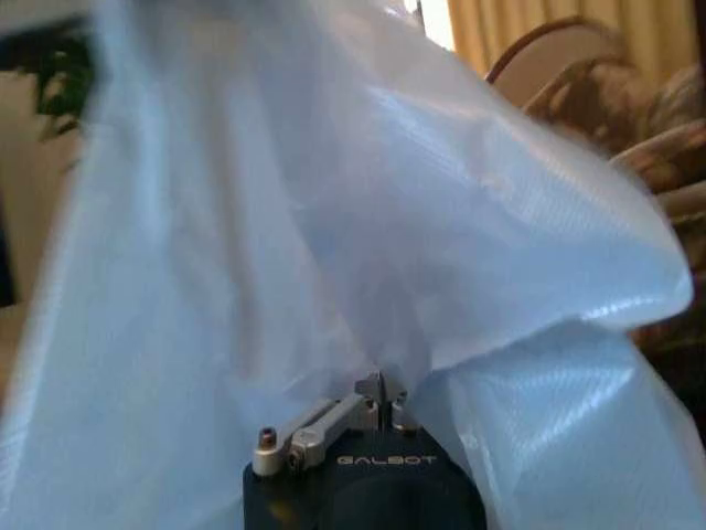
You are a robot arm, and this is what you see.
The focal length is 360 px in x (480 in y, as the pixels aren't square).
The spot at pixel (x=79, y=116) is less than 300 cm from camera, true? yes
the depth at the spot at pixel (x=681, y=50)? about 213.7 cm
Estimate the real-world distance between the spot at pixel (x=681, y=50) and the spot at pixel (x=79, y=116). about 327.3 cm
